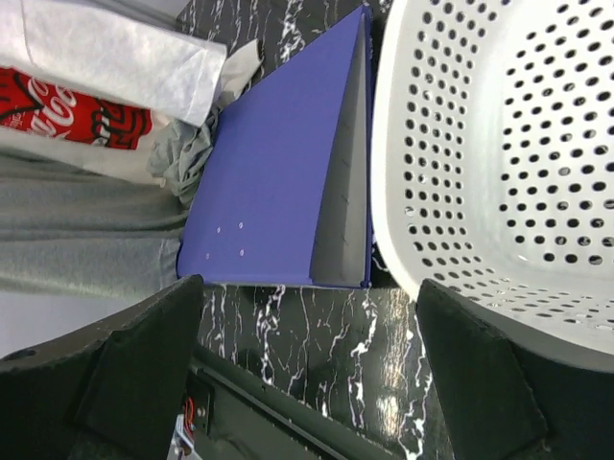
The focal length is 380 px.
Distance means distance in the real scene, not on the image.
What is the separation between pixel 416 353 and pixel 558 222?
0.144 meters

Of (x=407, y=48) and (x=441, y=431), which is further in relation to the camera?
(x=441, y=431)

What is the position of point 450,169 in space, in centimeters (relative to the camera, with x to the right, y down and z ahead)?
(9.8, -4.6, 26.3)

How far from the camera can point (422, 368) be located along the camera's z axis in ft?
0.977

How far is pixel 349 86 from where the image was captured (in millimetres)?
343

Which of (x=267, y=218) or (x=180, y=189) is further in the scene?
(x=180, y=189)

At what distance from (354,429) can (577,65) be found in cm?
33.3

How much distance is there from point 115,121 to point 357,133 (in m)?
0.476

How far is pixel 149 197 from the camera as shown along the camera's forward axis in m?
0.647

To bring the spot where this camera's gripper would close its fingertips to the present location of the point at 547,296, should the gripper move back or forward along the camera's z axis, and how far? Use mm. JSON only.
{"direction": "forward", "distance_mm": 59}

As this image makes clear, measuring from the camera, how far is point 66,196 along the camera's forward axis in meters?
0.554

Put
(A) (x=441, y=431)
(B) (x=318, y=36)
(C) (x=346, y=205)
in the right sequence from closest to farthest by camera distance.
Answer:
1. (A) (x=441, y=431)
2. (C) (x=346, y=205)
3. (B) (x=318, y=36)

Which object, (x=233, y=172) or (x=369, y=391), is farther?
(x=233, y=172)

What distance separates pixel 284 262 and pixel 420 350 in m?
0.134

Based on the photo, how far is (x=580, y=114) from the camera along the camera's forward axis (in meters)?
0.225

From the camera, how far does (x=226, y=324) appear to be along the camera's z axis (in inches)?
21.85

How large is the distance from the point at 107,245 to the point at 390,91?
0.405m

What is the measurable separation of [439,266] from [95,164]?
2.229 feet

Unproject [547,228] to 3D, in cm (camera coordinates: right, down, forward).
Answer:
(14.8, -0.3, 23.4)

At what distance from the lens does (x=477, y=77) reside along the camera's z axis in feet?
0.870

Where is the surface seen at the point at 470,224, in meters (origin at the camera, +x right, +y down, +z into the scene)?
(0.112, -0.007, 0.262)

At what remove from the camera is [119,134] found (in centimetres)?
63.7

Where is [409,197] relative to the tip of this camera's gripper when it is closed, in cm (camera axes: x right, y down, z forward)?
(6.6, -4.3, 9.5)

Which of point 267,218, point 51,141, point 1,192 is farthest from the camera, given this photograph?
point 51,141

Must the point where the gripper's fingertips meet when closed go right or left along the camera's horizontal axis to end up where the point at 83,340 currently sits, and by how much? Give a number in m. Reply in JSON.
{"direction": "left", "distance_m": 0.049}

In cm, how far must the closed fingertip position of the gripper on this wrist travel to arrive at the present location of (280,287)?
31.4

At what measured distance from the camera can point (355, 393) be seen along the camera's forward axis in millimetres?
351
